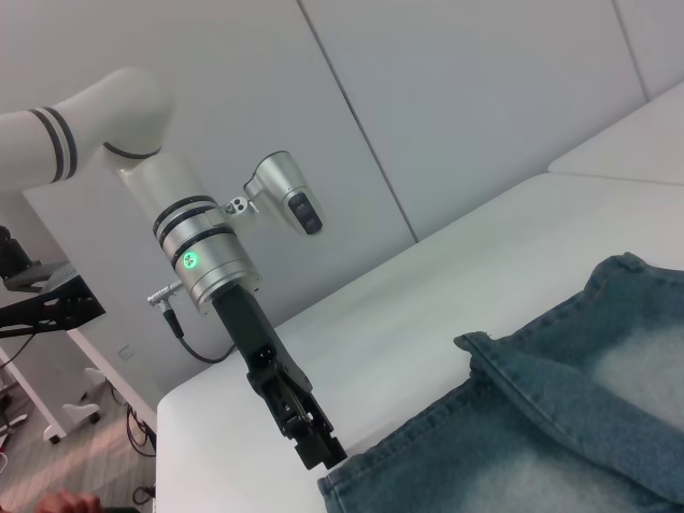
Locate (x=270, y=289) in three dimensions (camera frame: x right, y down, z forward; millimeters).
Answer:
(-93, 43, 848)

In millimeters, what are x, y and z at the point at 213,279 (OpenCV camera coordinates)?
(-95, 17, 483)

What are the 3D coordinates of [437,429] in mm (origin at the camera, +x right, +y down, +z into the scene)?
(69, 126, 474)

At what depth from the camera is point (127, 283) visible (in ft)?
2.62

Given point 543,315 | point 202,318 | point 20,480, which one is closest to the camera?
point 543,315

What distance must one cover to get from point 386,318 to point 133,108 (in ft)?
1.11

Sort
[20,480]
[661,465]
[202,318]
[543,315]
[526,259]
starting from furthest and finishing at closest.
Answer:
[20,480], [202,318], [526,259], [543,315], [661,465]

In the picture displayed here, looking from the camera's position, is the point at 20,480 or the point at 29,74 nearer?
the point at 29,74

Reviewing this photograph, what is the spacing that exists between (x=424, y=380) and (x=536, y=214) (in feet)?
1.00

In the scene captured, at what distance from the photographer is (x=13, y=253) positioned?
185.0cm

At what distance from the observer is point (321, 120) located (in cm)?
81.5

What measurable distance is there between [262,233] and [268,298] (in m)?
0.09

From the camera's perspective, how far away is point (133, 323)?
81.2 centimetres

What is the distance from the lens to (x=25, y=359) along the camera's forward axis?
2816mm

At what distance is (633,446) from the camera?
35.5cm

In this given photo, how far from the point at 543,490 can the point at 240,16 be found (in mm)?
610

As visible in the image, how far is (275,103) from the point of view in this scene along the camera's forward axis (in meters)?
0.80

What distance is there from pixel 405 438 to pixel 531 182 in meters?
0.50

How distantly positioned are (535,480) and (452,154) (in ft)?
1.82

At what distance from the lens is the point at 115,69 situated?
73.4cm

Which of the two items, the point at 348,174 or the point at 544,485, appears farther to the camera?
the point at 348,174

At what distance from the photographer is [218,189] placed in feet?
2.62

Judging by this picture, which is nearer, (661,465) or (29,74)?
(661,465)
